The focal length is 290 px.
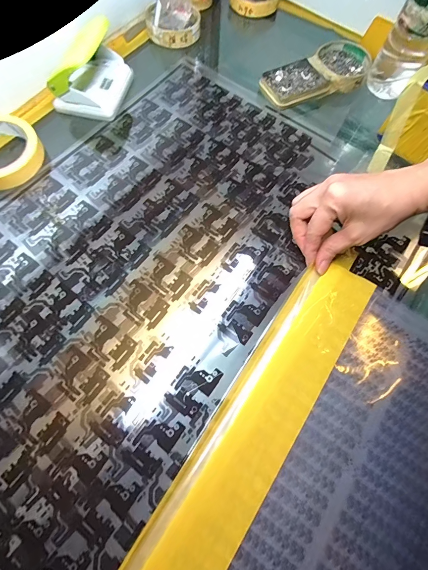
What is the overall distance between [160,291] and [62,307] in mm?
100

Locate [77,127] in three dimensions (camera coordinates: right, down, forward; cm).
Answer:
(-19.8, -22.8, 42.5)

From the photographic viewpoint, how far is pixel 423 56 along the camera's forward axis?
38.4 centimetres

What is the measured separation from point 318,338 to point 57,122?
44.0 centimetres

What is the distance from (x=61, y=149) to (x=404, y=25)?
1.577ft

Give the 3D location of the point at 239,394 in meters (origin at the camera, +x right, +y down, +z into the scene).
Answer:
(0.023, 0.101, 0.271)

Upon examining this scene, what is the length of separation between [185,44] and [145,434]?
54.4 cm

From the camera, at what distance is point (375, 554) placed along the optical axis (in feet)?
0.766

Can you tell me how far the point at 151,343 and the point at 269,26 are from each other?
622mm

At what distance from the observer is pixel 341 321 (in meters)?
0.304

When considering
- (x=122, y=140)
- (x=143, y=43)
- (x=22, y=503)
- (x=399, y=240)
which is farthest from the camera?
(x=143, y=43)

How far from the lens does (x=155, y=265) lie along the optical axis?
12.57 inches

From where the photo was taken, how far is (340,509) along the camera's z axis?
243 mm

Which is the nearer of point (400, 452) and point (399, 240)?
point (400, 452)

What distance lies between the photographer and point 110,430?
0.261 m

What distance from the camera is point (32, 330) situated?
288 mm

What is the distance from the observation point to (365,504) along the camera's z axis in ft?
0.803

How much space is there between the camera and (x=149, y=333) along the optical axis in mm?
292

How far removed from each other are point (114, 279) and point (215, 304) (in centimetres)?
11.0

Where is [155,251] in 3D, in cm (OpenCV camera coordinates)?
(-6.5, -3.7, 32.6)

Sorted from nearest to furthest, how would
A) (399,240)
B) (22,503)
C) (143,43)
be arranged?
1. (22,503)
2. (399,240)
3. (143,43)

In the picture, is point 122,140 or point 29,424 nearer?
point 29,424

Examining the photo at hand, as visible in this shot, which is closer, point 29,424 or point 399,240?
point 29,424
